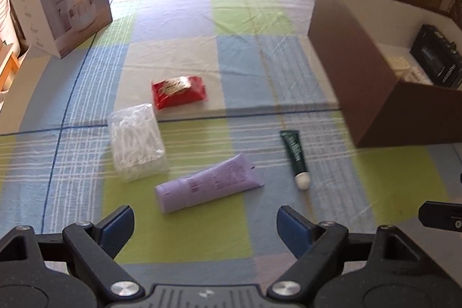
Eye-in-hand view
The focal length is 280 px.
Operator: To make space for a caption beside the dark green tube near column 294, row 154, away from the lilac tube near column 209, row 183, should the image be padded on the right or left edge?
Robot: Right
Operator: If the picture were gradually cropped from its left side, which of the red packet near column 179, row 91 or the dark green tube near column 294, row 154 would survive longer?
Robot: The dark green tube
Operator: With y measured upward from the image's bottom edge, is the y of the red packet near column 179, row 91 greater than the y of the lilac tube near column 209, row 183?
Robot: Yes
